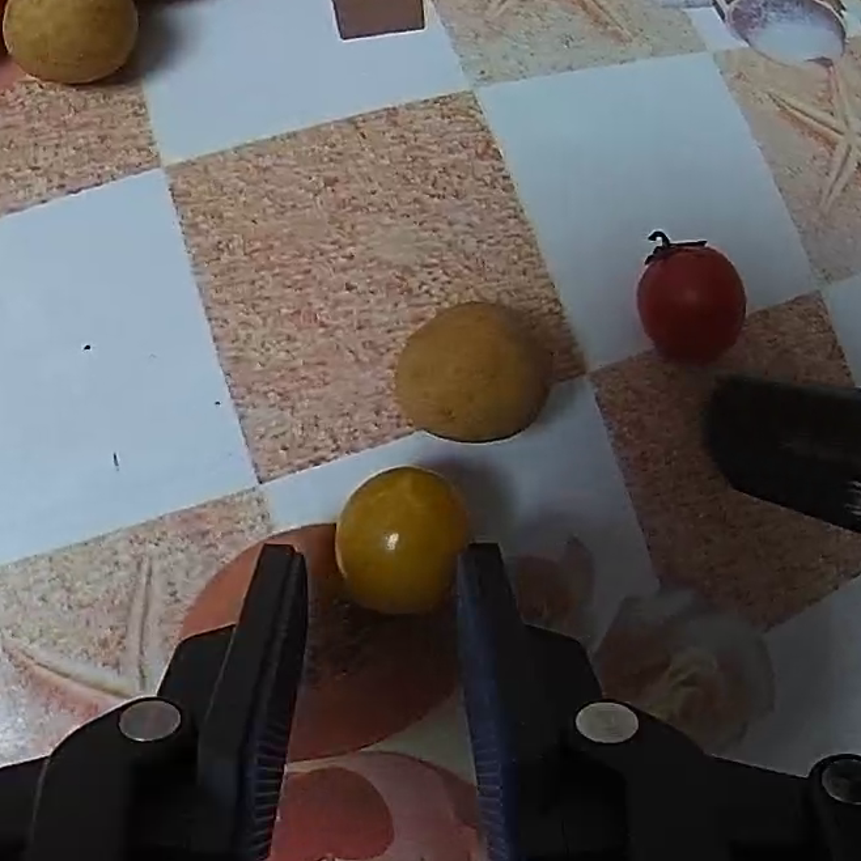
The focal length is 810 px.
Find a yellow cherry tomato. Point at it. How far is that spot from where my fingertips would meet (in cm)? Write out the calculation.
Where the fingertips would meet: at (377, 569), depth ≈ 13.1 cm
Yellow cherry tomato: at (404, 526), depth ≈ 12.6 cm
Ahead = object depth - fingertip depth = 12.6 - 13.1 = -0.5 cm
Right of the fingertips ≈ 0.4 cm
Down from the fingertips ≈ -0.8 cm
Distance = √(ahead² + right² + down²) = √((-0.5)² + 0.4² + (-0.8)²) = 1.0 cm
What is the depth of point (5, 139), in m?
0.15
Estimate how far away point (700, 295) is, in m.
0.14
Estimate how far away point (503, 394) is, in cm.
13.0
